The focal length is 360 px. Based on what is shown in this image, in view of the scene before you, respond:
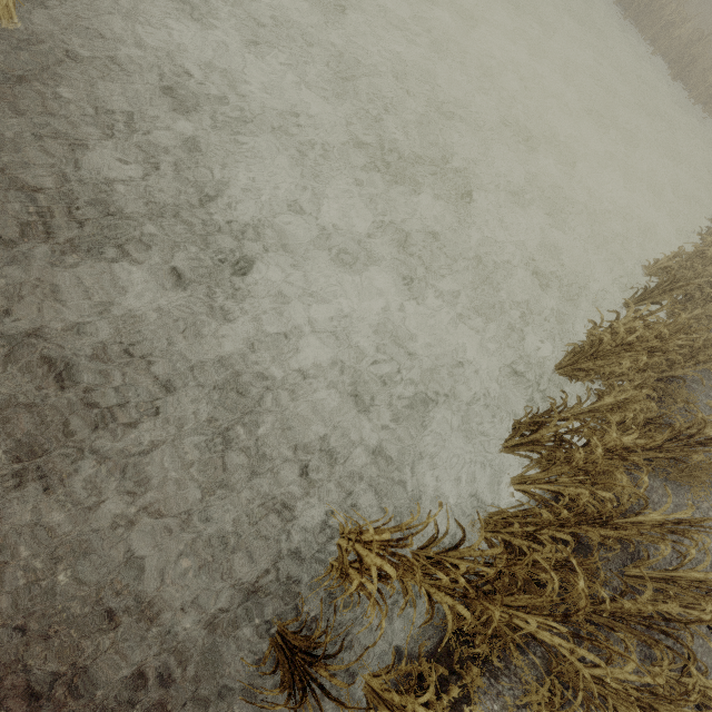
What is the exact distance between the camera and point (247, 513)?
12.6 feet

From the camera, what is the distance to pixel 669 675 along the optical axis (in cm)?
419

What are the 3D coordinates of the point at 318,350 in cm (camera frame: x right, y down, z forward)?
(-51, -7, 488)

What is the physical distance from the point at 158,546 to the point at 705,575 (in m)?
5.84

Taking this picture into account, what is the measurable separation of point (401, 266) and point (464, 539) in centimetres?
422

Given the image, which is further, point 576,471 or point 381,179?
point 381,179

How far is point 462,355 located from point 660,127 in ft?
60.2

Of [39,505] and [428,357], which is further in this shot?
[428,357]

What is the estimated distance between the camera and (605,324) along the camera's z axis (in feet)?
27.1

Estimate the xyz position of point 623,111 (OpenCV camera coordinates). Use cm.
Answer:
(1096, -1001, 1459)

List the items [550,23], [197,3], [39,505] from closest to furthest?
[39,505] → [197,3] → [550,23]

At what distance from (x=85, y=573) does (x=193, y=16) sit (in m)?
8.17

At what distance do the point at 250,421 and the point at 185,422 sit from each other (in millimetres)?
696

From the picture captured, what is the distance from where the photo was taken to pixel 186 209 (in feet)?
15.6

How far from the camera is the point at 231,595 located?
3525 mm

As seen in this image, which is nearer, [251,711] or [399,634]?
[251,711]

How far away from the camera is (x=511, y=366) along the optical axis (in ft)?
21.1

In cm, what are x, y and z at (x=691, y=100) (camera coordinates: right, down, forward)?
(1742, -1326, 1848)

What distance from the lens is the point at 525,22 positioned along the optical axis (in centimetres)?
1347

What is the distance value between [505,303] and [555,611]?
16.3ft

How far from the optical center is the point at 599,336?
6211mm

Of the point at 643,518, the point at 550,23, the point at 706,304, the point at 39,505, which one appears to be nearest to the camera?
the point at 39,505

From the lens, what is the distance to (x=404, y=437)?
497cm
